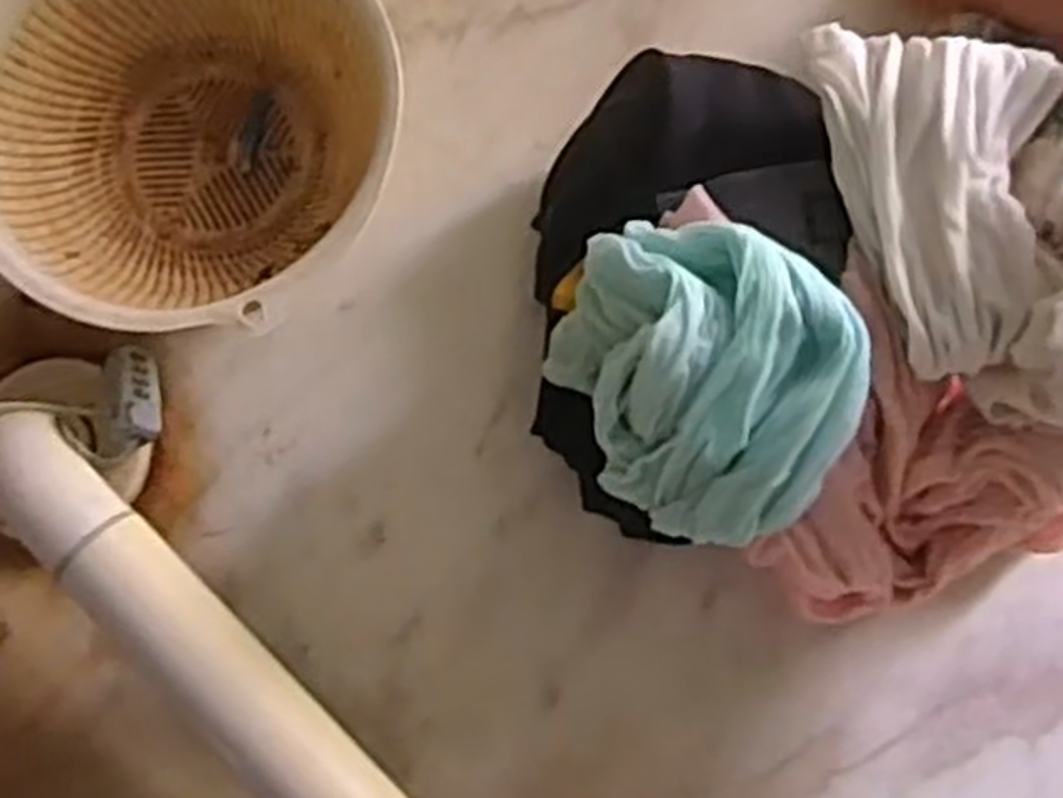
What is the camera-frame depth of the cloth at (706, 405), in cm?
40.2
